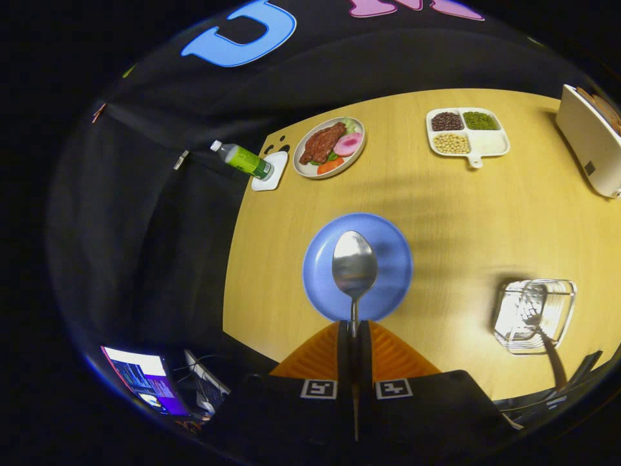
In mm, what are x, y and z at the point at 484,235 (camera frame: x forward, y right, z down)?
(228, 245, 2)

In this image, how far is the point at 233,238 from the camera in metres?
0.64

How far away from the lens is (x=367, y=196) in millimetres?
380

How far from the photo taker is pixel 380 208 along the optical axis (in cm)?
35.5

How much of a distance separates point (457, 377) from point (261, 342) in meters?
0.49

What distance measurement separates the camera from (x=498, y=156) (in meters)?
0.23

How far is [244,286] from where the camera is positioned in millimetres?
533

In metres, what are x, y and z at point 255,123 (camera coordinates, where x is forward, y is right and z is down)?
(0.721, -0.245, -0.489)

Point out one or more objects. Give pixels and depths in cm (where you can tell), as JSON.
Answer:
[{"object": "blue plate", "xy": [390, 249], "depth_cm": 30.7}, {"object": "screen", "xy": [144, 382]}, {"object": "green bottle", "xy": [244, 160], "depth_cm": 53.3}, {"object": "white toaster", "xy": [601, 150]}, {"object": "metal spoon", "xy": [354, 265], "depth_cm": 14.6}, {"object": "wire cutlery holder", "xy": [535, 313]}]

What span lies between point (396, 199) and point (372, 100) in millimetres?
405

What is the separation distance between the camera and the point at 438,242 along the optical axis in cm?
27.2

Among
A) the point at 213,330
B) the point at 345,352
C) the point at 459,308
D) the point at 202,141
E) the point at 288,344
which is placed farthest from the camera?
the point at 213,330

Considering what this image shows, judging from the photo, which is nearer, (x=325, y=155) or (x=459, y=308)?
(x=459, y=308)

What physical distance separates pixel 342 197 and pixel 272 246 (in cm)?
21.2

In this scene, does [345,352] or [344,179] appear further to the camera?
[344,179]

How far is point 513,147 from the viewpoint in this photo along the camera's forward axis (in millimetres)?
215

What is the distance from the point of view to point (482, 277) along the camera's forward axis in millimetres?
214

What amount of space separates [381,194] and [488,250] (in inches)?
8.50
